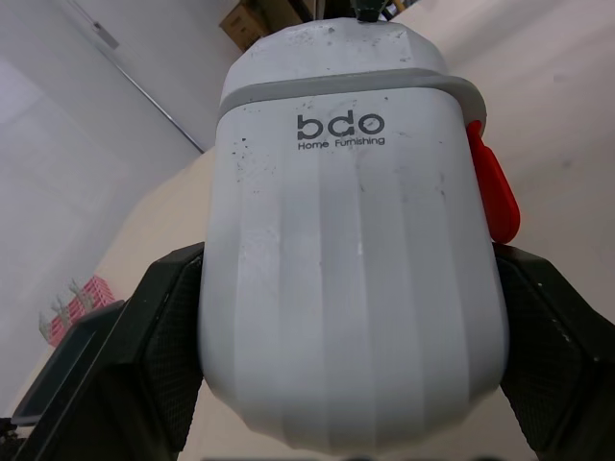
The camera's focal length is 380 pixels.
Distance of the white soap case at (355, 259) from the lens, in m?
Around 0.068 m.

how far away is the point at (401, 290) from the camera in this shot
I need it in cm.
6.6 cm, roughly.

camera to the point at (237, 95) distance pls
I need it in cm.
9.6 cm or so.

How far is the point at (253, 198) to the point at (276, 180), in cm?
They're about 0.6 cm apart.

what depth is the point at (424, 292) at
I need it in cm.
The camera is 6.6 cm from the point at (424, 292).

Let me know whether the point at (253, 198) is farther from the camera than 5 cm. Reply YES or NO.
YES

